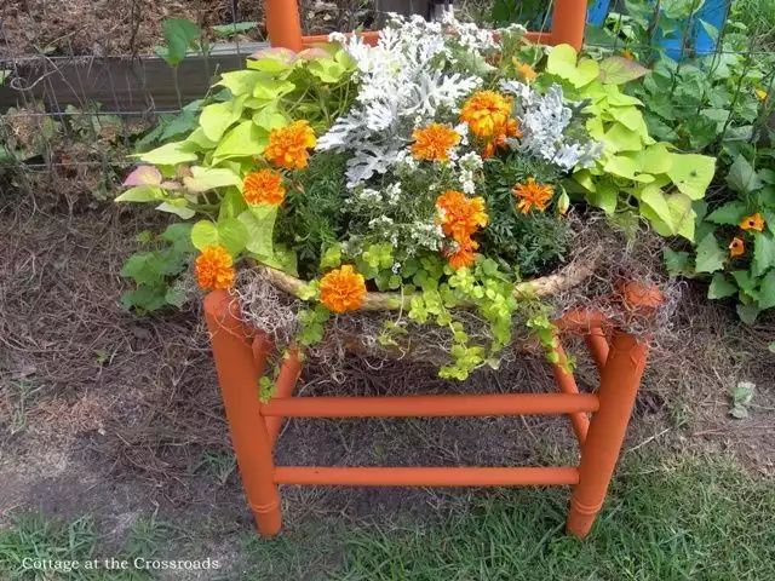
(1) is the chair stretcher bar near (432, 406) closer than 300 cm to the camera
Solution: yep
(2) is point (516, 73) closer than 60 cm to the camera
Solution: nope
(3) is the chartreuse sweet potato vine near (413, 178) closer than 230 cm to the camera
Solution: yep
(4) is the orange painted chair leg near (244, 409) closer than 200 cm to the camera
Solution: yep
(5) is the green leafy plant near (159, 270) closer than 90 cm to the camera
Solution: nope
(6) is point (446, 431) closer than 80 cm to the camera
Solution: nope
